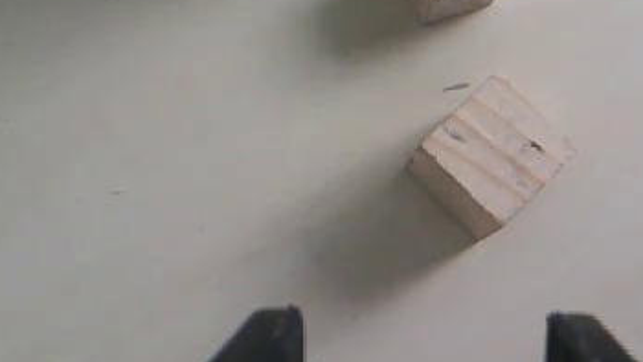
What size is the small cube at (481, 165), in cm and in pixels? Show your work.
True size ≈ 6.1 cm
Edge pixels: (443, 204), (537, 111)
Size in the image = √((537 - 443)² + (204 - 111)²) = 132 px
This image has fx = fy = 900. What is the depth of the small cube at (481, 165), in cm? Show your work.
Distance from the camera = focal length · true size / size in the image = 900 · 6.1 / 132 = 41.6 cm
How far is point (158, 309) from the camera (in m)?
0.394
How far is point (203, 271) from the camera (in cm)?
40.0
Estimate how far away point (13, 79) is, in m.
0.407
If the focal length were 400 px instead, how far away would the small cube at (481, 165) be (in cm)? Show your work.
Distance from the camera = focal length · true size / size in the image = 400 · 6.1 / 132 = 18.5 cm
